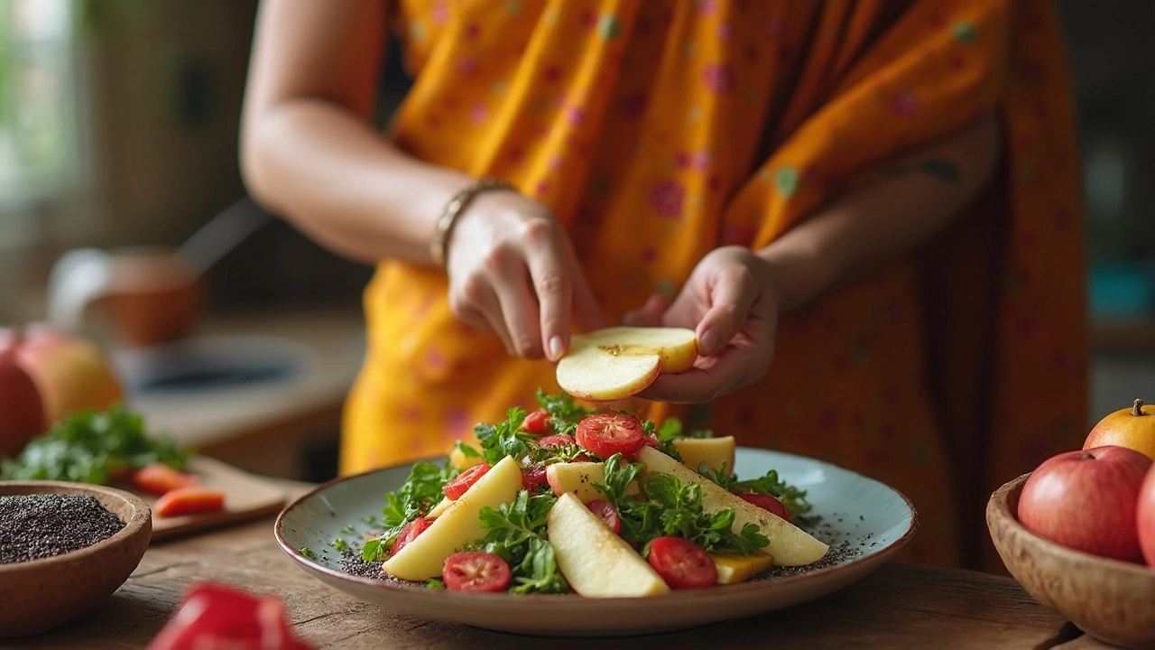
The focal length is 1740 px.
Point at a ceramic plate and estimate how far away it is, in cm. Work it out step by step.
Pixel: (572, 614)
Opposite edges: (304, 568), (914, 531)
Span in the image = √((914 − 304)² + (568 − 531)²) = 611 px
Real span ≈ 25.9 cm
Depth = focal length × real span ÷ span in the image = 1740 × 25.9 ÷ 611 = 73.8 cm
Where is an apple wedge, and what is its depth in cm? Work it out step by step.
Pixel: (743, 514)
Opposite edges: (640, 451), (817, 560)
Span in the image = √((817 − 640)² + (560 − 451)²) = 208 px
Real span ≈ 9.3 cm
Depth = focal length × real span ÷ span in the image = 1740 × 9.3 ÷ 208 = 77.8 cm
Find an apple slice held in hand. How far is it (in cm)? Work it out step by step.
Pixel: (623, 360)
Opposite edges: (557, 376), (697, 342)
Span in the image = √((697 − 557)² + (376 − 342)²) = 144 px
Real span ≈ 7.1 cm
Depth = focal length × real span ÷ span in the image = 1740 × 7.1 ÷ 144 = 85.8 cm
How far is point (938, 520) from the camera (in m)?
1.118
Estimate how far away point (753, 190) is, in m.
1.044
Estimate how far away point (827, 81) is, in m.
1.082
